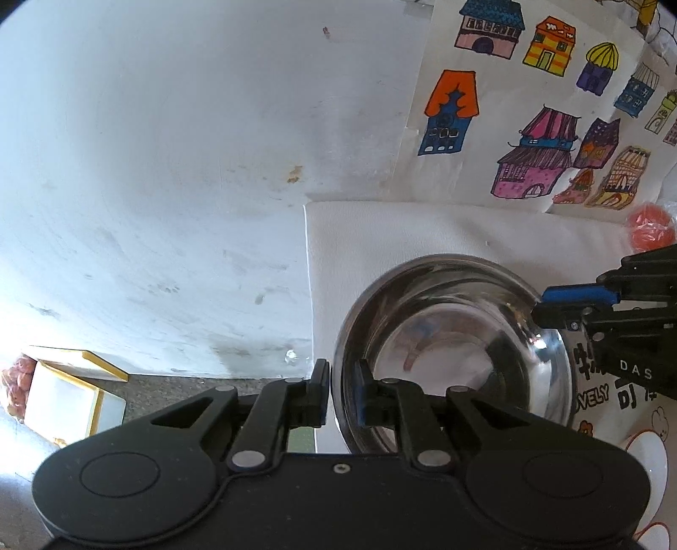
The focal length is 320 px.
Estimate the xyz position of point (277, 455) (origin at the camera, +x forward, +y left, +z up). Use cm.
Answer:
(6.0, 1.4, -3.5)

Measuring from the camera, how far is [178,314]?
1.475 feet

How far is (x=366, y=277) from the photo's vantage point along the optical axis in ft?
0.77

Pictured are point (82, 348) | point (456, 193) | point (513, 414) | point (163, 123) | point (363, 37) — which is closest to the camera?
point (513, 414)

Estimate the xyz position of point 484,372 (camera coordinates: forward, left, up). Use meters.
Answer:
(0.198, -0.099, -0.056)

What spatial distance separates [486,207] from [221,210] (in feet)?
0.83

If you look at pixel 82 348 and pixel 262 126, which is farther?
pixel 82 348

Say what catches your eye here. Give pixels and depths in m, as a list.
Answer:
- shiny metal bowl [457, 338]: 0.203 m
- white table [423, 228]: 0.259 m

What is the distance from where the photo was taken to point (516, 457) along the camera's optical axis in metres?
0.05

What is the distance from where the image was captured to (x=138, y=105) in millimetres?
164

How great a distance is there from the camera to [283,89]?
0.584 feet

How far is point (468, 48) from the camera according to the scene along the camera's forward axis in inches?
5.86

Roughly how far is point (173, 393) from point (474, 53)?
94.6 cm

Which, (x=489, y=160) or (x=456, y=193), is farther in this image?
(x=456, y=193)

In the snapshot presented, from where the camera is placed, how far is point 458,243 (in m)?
0.25

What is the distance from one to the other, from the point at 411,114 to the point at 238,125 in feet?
0.41

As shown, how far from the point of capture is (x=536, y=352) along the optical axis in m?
0.19

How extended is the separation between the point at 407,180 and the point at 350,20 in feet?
0.48
